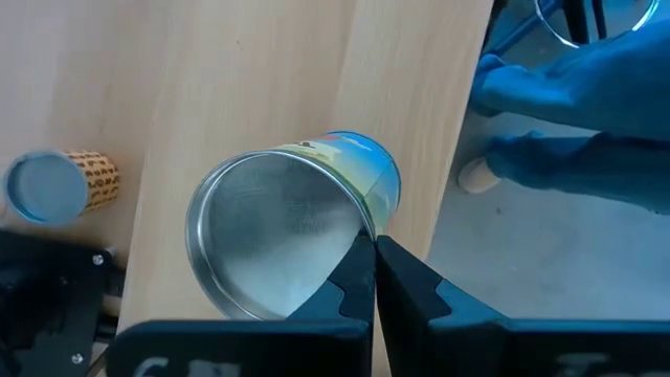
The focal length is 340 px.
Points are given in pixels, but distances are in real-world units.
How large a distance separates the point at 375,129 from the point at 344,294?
173 mm

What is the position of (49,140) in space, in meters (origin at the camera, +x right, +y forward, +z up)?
(-0.286, 0.332, 0.051)

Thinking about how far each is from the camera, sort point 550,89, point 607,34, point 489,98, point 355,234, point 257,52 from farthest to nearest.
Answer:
point 607,34
point 489,98
point 550,89
point 257,52
point 355,234

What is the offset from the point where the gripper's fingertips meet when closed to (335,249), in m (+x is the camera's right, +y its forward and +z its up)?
(-0.011, 0.017, -0.002)

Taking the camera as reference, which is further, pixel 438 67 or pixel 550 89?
pixel 550 89

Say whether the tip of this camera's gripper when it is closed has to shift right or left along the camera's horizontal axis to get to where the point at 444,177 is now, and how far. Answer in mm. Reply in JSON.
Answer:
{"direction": "right", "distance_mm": 64}

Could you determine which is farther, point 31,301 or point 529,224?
point 529,224

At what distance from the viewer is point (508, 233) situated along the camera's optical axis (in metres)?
1.30

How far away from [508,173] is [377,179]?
1136mm

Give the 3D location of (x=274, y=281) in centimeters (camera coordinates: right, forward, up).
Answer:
(-2.4, 13.1, -3.4)

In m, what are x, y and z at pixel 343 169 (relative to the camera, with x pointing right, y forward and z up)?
(0.002, 0.115, 0.008)

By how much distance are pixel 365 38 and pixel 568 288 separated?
61.61 inches

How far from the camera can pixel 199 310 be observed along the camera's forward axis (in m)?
0.23

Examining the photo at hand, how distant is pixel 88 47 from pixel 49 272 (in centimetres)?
22.2

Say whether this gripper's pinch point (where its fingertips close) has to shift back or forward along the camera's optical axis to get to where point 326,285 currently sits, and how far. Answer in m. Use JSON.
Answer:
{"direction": "back", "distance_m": 0.038}

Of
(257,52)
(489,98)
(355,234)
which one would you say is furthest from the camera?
(489,98)

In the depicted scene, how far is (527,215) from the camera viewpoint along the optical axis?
1298 millimetres

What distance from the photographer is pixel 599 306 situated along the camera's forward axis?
4.613ft

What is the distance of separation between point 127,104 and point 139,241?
0.627 feet

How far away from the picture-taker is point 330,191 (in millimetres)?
123

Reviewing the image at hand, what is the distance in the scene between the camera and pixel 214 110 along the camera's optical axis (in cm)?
21.0

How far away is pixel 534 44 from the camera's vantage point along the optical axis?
120.9 cm

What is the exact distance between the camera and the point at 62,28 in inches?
12.57

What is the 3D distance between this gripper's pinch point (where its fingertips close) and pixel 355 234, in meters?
0.02

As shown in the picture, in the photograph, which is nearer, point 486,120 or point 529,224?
point 486,120

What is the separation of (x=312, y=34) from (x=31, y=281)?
0.34 meters

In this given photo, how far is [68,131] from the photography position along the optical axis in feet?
1.09
